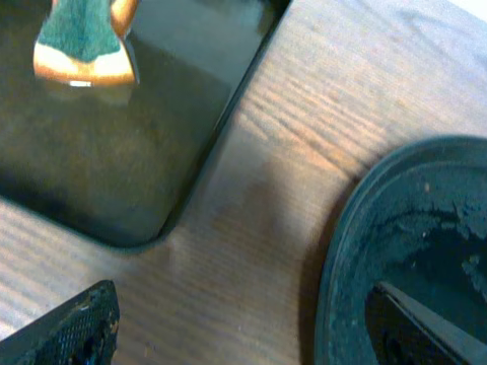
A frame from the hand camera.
Q1. distance camera the sponge
Options: 8.8 centimetres | 19.3 centimetres | 4.0 centimetres
A1. 19.3 centimetres

Q2. wrist view, how much up or down to line the jaws with the sponge?
Options: up: 5.7 centimetres | down: 5.7 centimetres
A2. up: 5.7 centimetres

Q3. Is the gripper to the left of the sponge in the image?
Options: Yes | No
A3. No

